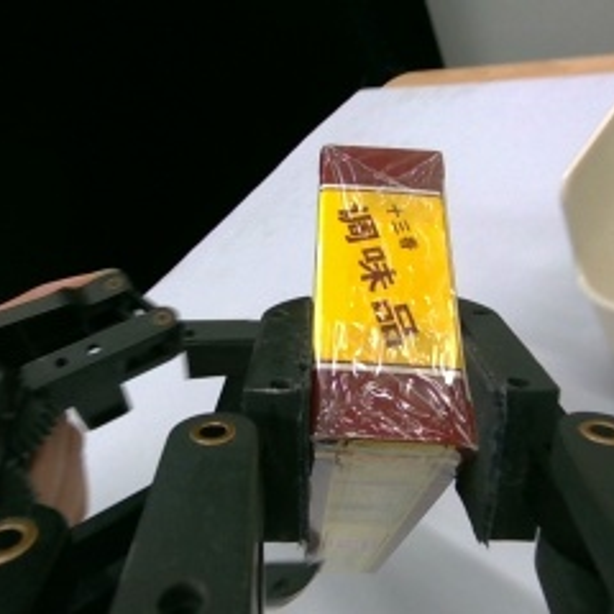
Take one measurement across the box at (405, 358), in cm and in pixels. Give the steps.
True size ≈ 2.2 cm
Edge pixels: (315, 357), (461, 359)
Size in the image = √((461 − 315)² + (359 − 357)²) = 146 px
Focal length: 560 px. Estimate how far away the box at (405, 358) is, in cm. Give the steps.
Distance = focal length × true size / size in the image = 560 × 2.2 / 146 = 8.4 cm
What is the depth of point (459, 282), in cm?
33.0
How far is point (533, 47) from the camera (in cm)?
147.8
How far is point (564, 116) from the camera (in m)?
0.398
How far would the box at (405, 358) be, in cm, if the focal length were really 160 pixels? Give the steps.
Distance = focal length × true size / size in the image = 160 × 2.2 / 146 = 2.4 cm
